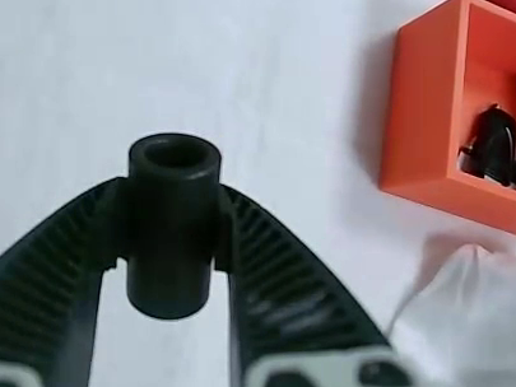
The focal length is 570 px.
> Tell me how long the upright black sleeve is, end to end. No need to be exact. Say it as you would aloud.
forty-two millimetres
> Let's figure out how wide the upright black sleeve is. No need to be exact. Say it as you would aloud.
twenty-one millimetres
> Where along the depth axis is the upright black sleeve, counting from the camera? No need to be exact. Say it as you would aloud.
one hundred twenty-two millimetres
